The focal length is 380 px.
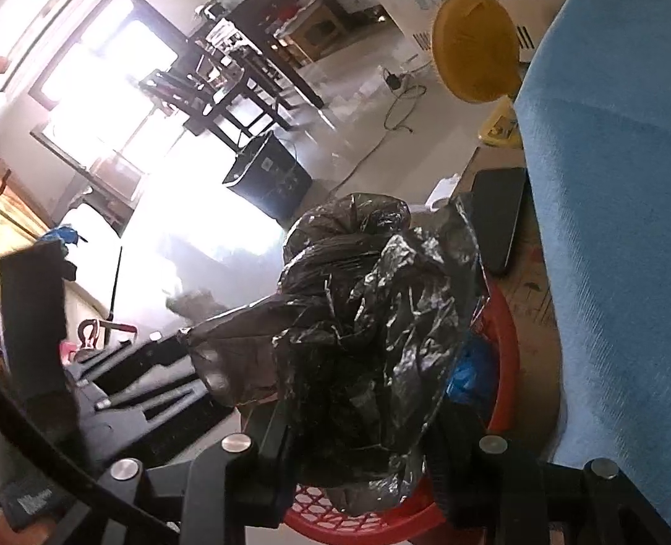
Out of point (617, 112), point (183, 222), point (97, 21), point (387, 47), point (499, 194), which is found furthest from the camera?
point (97, 21)

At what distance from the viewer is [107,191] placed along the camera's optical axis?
4.085m

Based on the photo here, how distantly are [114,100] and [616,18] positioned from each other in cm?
531.4

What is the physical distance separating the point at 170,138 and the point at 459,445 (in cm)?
532.2

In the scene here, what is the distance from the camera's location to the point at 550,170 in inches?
5.57

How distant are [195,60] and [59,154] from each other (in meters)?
2.108

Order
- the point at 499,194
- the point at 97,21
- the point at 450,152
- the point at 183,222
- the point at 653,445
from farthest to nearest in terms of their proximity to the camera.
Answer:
the point at 97,21
the point at 183,222
the point at 450,152
the point at 499,194
the point at 653,445

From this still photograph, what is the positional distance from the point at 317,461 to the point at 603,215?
131 mm

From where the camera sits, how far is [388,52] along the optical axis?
186.9 cm

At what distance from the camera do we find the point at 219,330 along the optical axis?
114mm

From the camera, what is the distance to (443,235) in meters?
0.101

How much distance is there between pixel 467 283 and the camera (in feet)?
0.307

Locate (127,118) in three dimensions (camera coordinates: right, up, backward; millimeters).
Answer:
(-2743, 2000, -4143)

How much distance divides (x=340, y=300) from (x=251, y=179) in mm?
1384

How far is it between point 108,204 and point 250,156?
366.9 centimetres

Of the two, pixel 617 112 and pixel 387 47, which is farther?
pixel 387 47

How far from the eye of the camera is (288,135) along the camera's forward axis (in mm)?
2118

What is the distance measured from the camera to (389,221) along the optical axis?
13.4cm

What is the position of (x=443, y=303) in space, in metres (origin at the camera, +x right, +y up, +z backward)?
(0.027, -0.008, -0.092)

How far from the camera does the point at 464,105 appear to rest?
1.180 meters

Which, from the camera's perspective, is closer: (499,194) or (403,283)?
(403,283)

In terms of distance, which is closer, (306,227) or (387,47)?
(306,227)

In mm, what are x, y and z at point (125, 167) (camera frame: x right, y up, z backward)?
(-2760, 1363, -4288)
